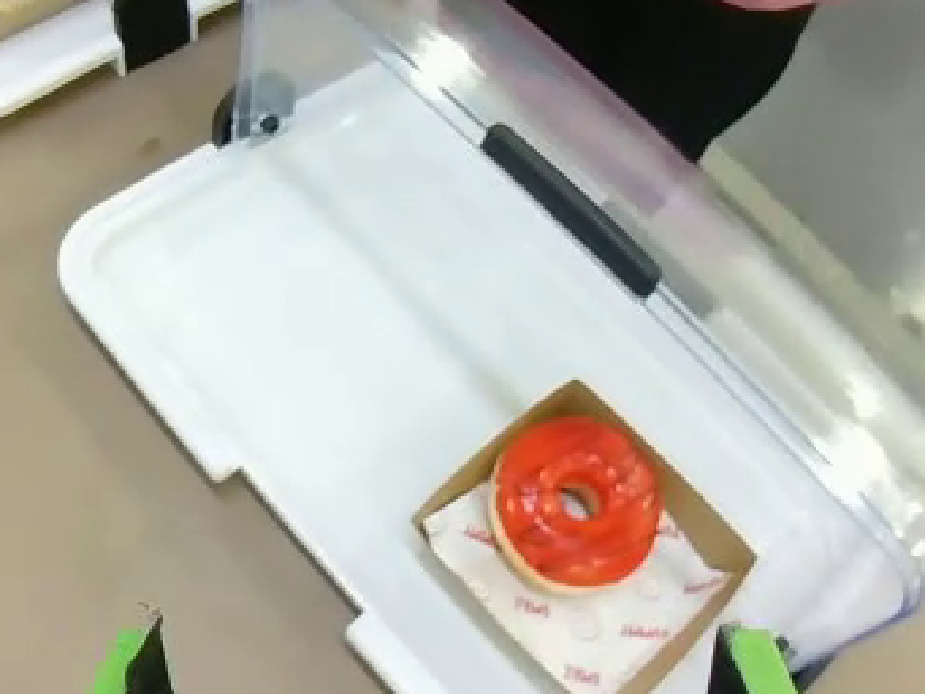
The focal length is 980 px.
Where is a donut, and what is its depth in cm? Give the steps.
Position in the image: (573, 486)
Opposite edges: (576, 418), (576, 592)
Size in pixels = 592 - 418 = 174 px
Physical size: about 9.2 cm
Distance = focal length * physical size / size in pixels = 980 * 9.2 / 174 = 51.8 cm
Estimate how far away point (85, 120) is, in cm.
60.3
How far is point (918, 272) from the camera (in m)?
1.931
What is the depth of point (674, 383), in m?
0.576
